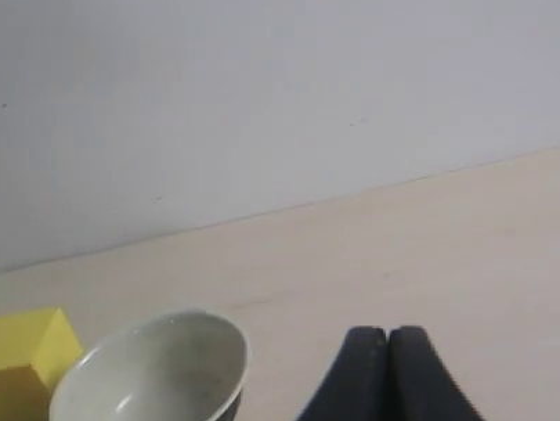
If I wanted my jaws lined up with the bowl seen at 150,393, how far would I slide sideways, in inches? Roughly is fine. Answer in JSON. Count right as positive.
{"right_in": -6}
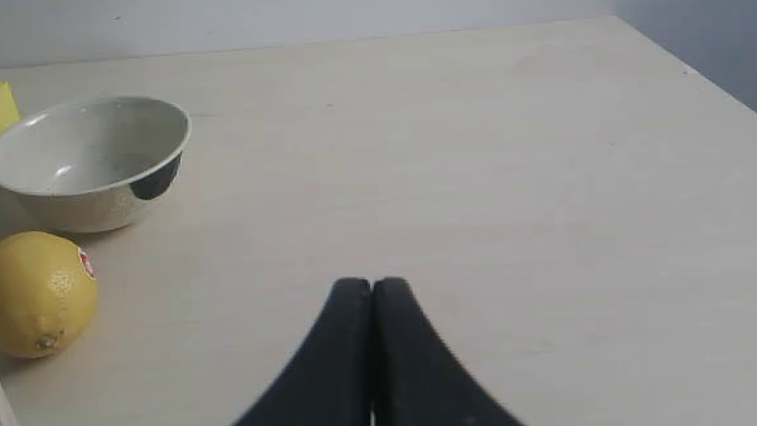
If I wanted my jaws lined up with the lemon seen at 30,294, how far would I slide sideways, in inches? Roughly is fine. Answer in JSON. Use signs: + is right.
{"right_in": -6}
